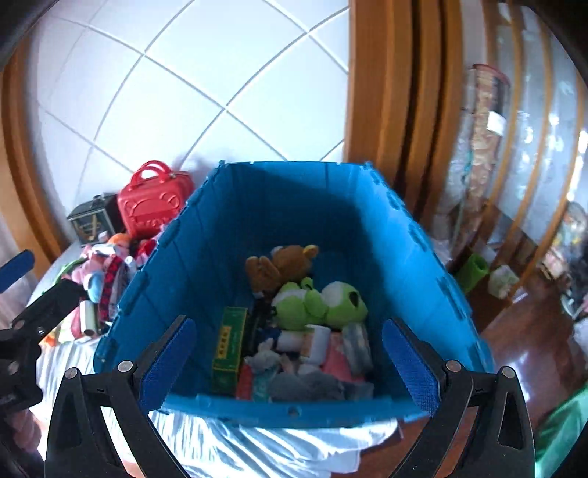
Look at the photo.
I need to know: is point x=250, y=91 nearer the camera than point x=299, y=303 is? Return a boolean.
false
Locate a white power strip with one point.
not found
Estimate the depth separation of point x=204, y=208 relative to point x=459, y=338. Answer in inches. No need to be exact. Digits only.
9
Where in the image do you see a blue crate, and how far from the camera (in inches)?
x=294, y=408, 6 in
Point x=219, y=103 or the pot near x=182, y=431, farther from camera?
no pot in this image
